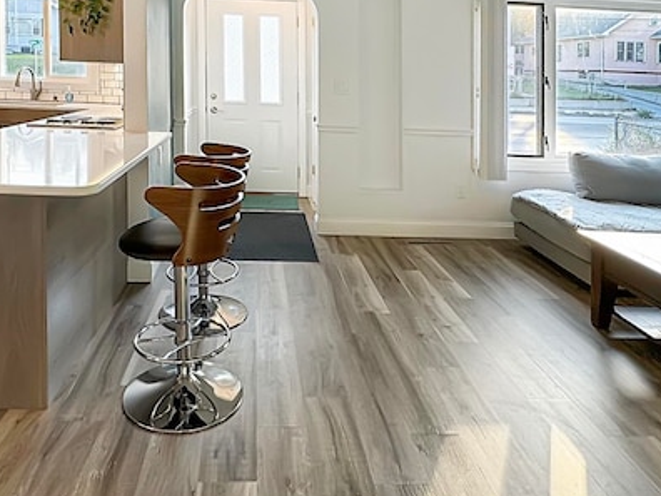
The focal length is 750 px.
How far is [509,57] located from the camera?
619 centimetres

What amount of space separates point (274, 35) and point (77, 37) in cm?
399

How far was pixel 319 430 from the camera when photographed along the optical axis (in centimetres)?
268

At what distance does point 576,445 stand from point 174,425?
138 centimetres

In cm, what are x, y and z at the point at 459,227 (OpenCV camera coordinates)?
(107, -17, 628)

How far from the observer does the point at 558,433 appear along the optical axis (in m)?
2.71

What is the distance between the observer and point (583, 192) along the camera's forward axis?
223 inches

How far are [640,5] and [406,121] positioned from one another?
221 centimetres

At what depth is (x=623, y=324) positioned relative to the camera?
3994mm

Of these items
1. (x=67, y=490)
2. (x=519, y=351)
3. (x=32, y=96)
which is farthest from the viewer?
(x=32, y=96)

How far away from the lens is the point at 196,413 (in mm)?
2717

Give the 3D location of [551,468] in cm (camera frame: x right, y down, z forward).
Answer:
(70, 69, 246)

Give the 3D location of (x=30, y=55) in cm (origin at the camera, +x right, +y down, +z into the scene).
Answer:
(-290, -186, 703)

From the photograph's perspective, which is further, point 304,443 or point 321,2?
point 321,2

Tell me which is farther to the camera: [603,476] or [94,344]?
[94,344]

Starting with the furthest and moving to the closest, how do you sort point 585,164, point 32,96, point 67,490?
point 32,96
point 585,164
point 67,490

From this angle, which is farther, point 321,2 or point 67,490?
point 321,2

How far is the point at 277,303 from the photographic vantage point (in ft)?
13.8

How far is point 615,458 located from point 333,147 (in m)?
3.92

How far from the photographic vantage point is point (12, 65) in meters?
7.03

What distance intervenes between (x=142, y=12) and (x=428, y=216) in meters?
2.99

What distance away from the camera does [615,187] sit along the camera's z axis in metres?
5.59

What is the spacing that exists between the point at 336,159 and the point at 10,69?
11.3 feet
